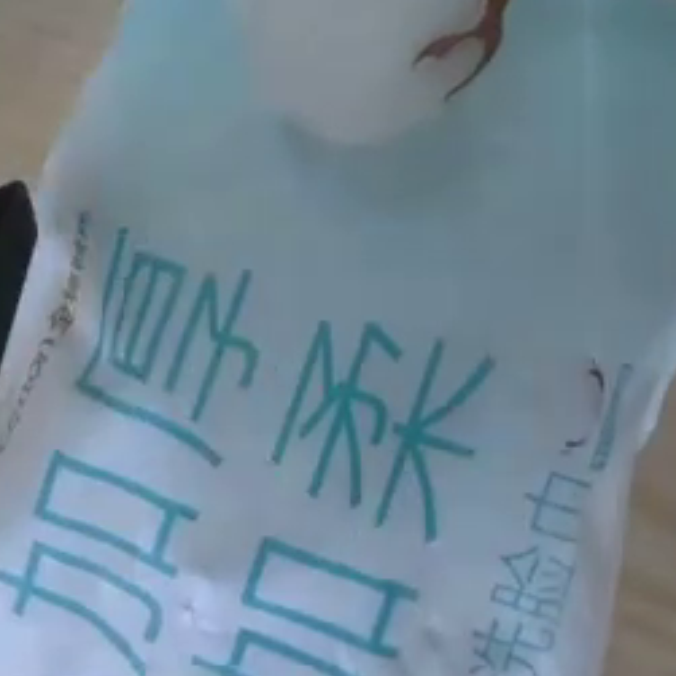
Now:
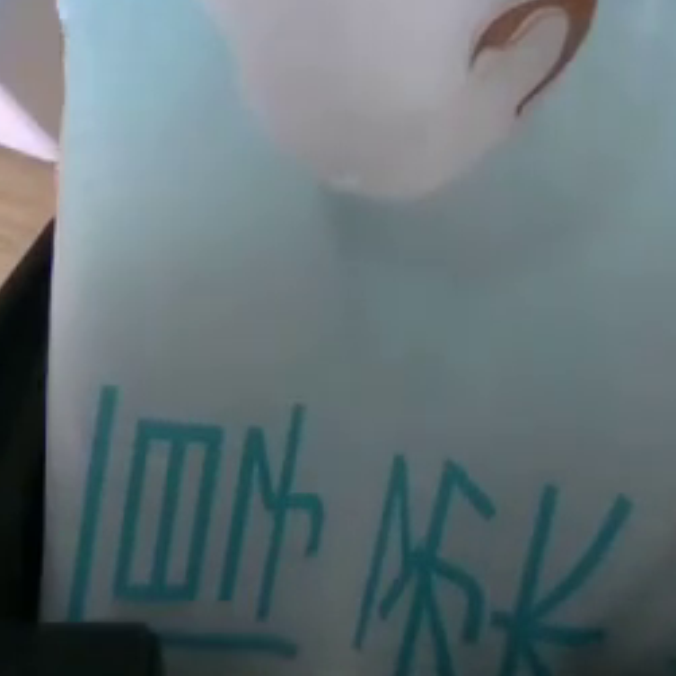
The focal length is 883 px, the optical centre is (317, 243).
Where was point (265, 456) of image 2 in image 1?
moved
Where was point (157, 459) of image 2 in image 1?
moved
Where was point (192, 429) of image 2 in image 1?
moved
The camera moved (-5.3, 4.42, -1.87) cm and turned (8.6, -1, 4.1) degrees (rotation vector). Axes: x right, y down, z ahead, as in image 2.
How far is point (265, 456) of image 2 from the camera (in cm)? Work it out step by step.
Match in image 1: it moved, so can't triangulate
Depth ≈ 7.6 cm
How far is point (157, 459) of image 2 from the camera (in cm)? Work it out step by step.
Match in image 1: it moved, so can't triangulate
Depth ≈ 7.6 cm
